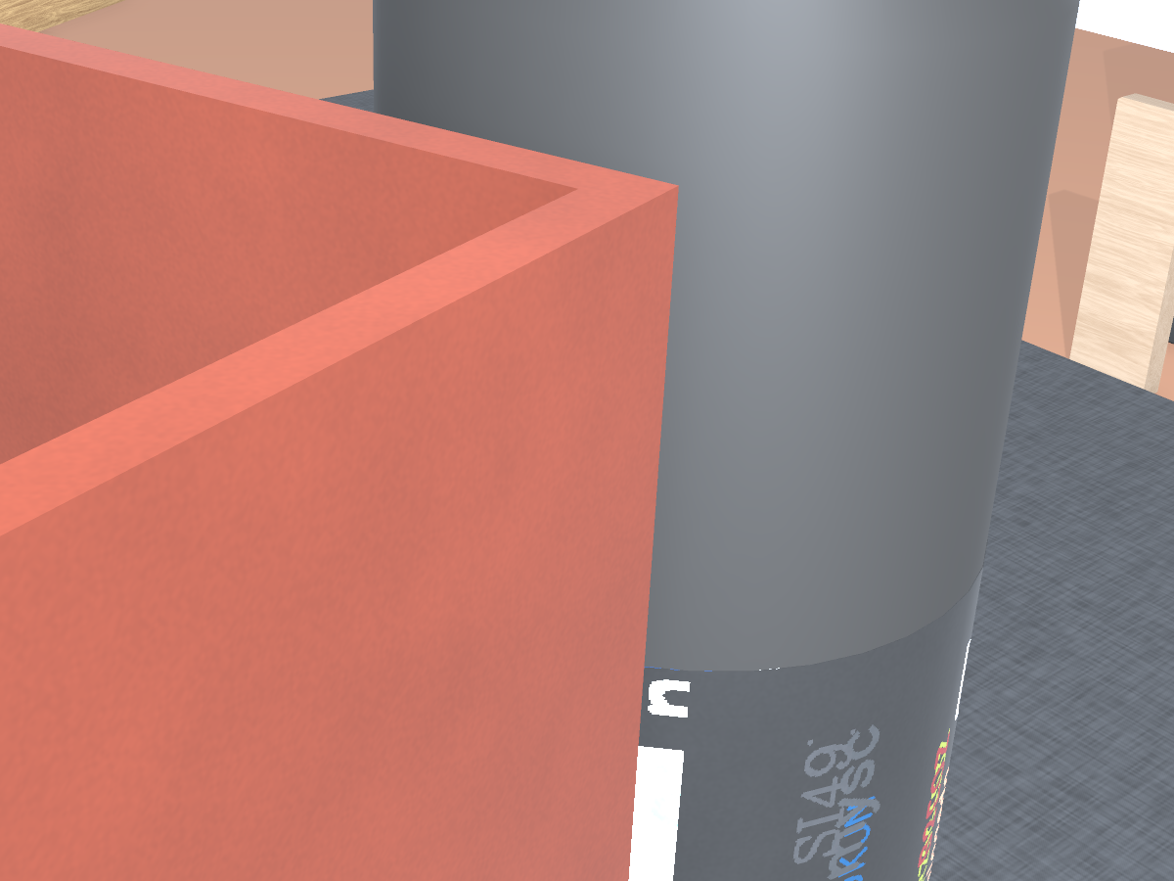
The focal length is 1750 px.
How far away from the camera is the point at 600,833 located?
210mm

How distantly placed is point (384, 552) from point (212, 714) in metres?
0.022

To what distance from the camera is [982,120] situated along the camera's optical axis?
0.638 ft

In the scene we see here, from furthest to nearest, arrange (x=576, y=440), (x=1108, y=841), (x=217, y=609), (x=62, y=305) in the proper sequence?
(x=1108, y=841) → (x=62, y=305) → (x=576, y=440) → (x=217, y=609)

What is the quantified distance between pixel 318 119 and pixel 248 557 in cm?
7.5

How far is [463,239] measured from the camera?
188mm

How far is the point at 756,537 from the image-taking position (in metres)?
0.208

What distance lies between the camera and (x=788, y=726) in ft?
0.730

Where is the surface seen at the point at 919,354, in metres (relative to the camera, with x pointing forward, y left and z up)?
(0.204, -0.039, 0.010)

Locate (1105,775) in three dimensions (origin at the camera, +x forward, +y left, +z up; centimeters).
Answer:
(45.7, -13.5, -8.7)

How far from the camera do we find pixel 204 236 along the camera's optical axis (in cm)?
20.9

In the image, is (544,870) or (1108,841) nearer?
(544,870)

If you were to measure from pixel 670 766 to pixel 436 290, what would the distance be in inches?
3.65

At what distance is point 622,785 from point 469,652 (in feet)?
0.163

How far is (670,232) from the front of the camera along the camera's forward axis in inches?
7.15

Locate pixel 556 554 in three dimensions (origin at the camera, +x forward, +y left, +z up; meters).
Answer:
(0.180, 0.003, -0.012)

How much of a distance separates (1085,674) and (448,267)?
1.258 feet

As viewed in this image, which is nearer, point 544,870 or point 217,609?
point 217,609

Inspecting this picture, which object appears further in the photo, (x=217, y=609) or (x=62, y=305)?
(x=62, y=305)

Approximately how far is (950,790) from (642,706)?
0.824 ft

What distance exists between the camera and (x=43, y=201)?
0.730 ft

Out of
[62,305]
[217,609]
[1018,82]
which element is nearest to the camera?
[217,609]

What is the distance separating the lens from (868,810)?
237mm
